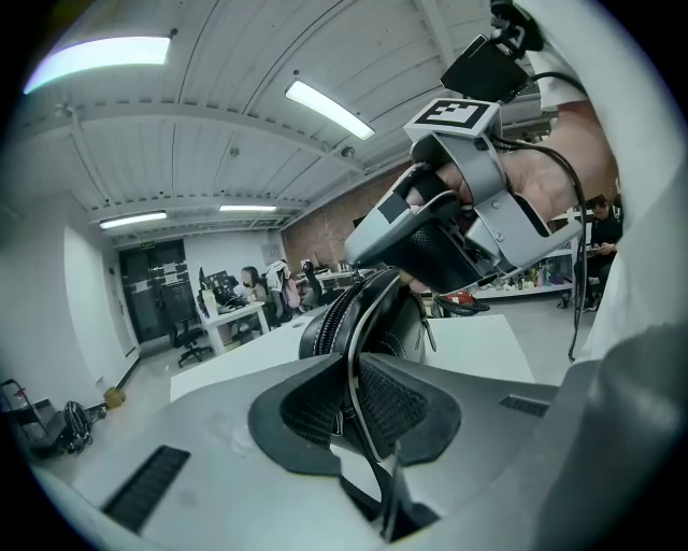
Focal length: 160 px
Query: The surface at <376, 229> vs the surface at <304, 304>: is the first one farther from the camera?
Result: No
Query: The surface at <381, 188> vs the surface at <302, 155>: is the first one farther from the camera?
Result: Yes
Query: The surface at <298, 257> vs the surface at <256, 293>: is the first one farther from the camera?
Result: Yes
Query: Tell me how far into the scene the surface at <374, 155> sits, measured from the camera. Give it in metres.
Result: Around 2.7 m
